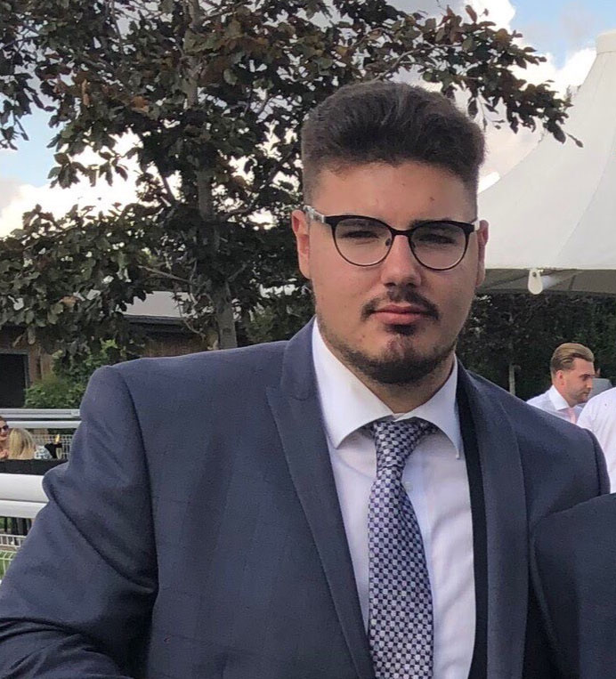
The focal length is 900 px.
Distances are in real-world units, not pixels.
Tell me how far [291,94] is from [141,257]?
1.14m

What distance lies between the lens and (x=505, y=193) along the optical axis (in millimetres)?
6699

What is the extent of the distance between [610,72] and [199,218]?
154 inches

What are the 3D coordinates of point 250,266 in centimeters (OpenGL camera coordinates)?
(-31, 39, -478)

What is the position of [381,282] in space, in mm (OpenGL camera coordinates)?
(113, 87, -1379)

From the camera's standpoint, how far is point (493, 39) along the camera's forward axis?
176 inches

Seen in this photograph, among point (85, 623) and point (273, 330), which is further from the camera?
point (273, 330)

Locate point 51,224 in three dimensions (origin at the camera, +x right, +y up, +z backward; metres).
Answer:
(-1.28, 0.57, -4.47)

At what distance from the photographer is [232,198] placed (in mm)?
4723

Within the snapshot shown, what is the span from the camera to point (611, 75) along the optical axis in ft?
22.2

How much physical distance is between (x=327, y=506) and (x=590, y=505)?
1.42ft

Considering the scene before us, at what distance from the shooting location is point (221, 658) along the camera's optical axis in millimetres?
1322

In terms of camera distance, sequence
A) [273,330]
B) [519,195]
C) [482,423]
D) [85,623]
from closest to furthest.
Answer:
[85,623], [482,423], [273,330], [519,195]

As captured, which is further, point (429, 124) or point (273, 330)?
point (273, 330)

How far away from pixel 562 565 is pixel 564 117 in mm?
3940

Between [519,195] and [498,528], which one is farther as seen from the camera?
[519,195]

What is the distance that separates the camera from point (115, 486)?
1.36 m

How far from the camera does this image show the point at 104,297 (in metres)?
4.44

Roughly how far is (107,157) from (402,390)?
3.05 meters

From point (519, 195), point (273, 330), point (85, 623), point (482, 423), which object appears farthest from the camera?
point (519, 195)

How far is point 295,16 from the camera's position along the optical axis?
462cm

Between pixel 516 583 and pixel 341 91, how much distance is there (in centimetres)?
87

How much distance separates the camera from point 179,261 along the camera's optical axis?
15.2 ft
